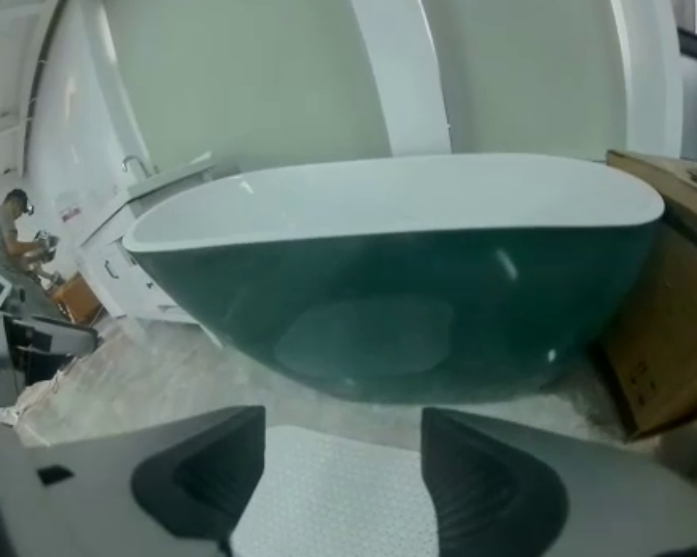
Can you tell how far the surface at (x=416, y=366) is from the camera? around 43.8 cm
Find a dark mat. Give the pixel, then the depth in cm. not found
